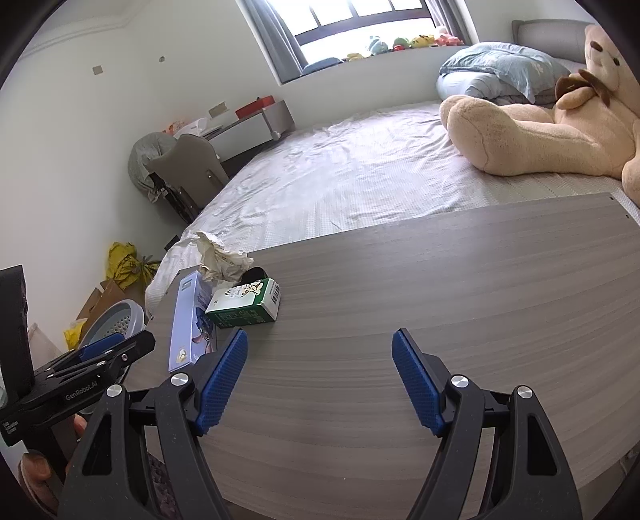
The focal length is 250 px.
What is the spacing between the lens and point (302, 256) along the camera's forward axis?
0.308 m

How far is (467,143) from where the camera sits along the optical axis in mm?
409

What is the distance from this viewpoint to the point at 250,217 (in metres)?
0.709

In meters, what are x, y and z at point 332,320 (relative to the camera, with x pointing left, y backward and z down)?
(-0.011, -0.222, 0.048)

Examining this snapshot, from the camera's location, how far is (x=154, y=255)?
58.43 inches

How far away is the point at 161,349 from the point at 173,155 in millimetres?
1241

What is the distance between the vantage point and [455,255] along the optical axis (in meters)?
0.219

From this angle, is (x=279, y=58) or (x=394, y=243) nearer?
(x=394, y=243)

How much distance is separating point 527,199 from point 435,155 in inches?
12.71

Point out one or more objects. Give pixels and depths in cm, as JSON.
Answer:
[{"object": "box", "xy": [185, 320], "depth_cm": 22.9}]

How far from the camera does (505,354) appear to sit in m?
0.134

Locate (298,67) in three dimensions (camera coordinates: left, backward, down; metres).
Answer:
(0.159, -1.347, -1.456)

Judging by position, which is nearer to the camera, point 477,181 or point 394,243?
point 394,243

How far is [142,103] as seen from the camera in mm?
1240

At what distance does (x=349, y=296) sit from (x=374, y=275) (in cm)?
3.3

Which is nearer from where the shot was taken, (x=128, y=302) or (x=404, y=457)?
(x=404, y=457)

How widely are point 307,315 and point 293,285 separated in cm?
5.0

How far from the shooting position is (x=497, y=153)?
370mm
